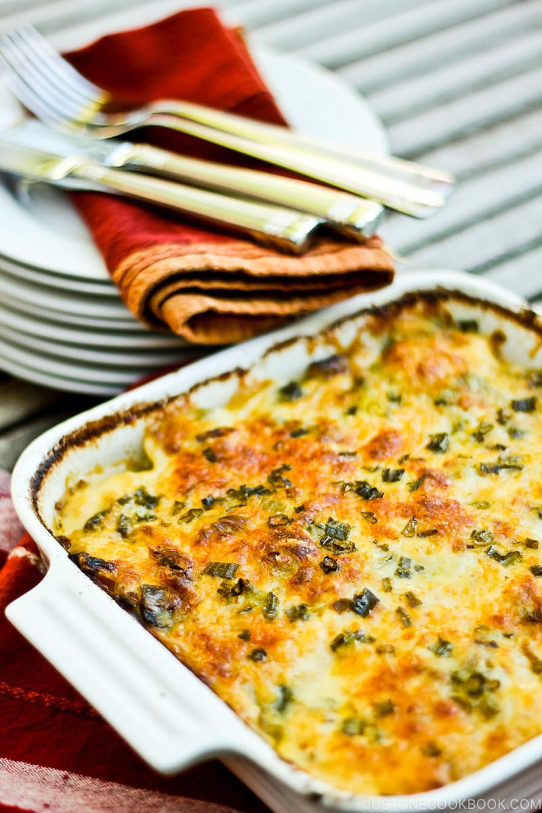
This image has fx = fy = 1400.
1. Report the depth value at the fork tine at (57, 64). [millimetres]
657 mm
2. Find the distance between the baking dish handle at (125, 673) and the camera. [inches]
17.3 in
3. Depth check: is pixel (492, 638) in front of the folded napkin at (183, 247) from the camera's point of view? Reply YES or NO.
YES
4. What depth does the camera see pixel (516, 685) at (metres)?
0.449 m
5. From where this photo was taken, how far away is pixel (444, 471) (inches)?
20.5 in
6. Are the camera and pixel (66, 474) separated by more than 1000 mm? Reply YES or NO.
NO
